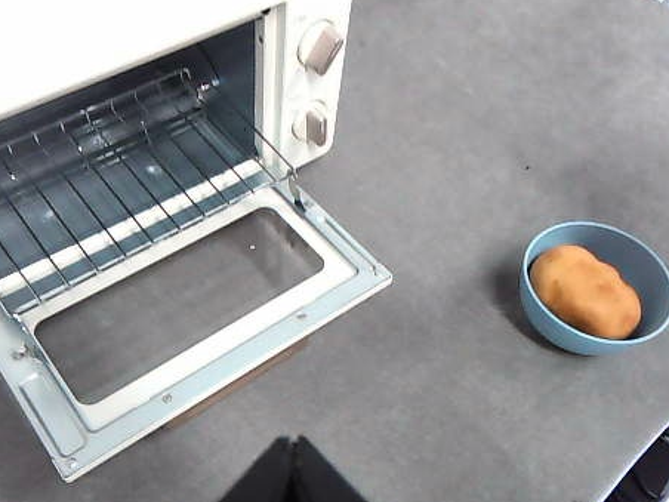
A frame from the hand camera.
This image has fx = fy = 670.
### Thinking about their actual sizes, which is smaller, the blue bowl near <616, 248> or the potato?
potato

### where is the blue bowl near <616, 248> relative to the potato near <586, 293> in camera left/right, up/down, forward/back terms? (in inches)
right by 1.6, up by 1.6 and forward by 1.4

